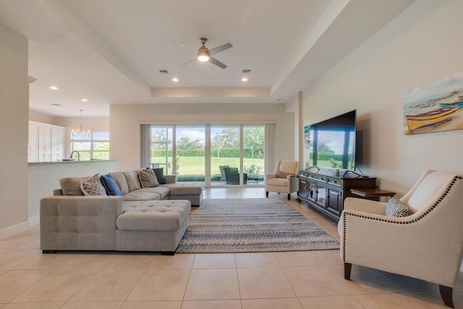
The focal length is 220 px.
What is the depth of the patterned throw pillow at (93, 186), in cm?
266.2
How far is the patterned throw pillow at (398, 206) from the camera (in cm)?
188.6
